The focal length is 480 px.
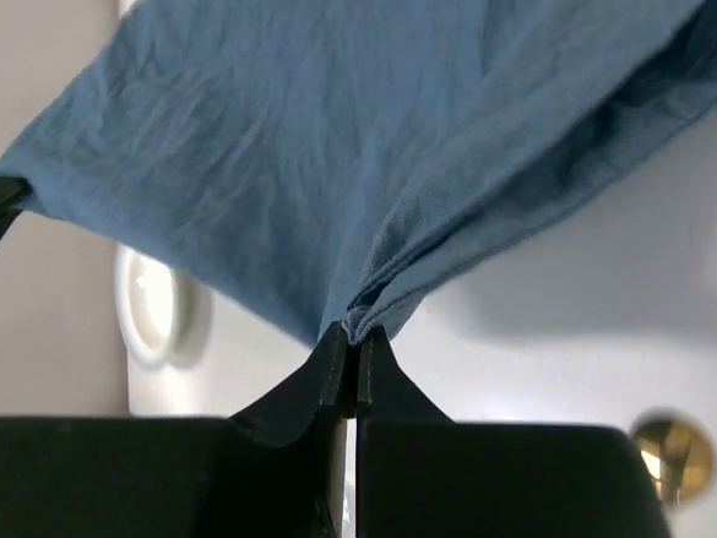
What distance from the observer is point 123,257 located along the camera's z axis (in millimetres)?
719

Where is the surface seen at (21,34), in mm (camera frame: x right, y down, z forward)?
(-486, -338, 708)

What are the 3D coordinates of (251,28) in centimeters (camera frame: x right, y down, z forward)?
(-8.6, -19.5, 39.2)

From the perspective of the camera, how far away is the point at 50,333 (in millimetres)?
768

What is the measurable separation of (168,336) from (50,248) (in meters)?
0.270

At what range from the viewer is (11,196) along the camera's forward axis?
1.170ft

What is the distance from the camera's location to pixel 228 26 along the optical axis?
1.319ft

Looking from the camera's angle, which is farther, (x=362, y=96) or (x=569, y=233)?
(x=362, y=96)

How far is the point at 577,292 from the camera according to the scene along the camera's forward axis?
277 mm

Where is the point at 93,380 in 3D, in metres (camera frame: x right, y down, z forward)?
(-0.444, 0.187, 0.818)

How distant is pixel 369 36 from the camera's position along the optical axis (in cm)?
34.2

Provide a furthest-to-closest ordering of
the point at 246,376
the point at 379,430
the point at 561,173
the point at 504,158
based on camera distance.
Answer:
the point at 246,376, the point at 561,173, the point at 504,158, the point at 379,430

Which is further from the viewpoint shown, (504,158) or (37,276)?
(37,276)

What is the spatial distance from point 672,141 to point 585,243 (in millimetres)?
68

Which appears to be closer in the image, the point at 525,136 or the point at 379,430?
the point at 379,430

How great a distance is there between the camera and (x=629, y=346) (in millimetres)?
260

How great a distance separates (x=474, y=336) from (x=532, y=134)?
0.151 metres

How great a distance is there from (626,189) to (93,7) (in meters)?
0.845

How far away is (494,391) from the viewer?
32.4cm

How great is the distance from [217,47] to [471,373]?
0.333 meters

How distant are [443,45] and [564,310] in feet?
0.605

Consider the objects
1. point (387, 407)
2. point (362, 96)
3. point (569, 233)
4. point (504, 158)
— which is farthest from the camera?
point (362, 96)

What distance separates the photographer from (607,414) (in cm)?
27.1
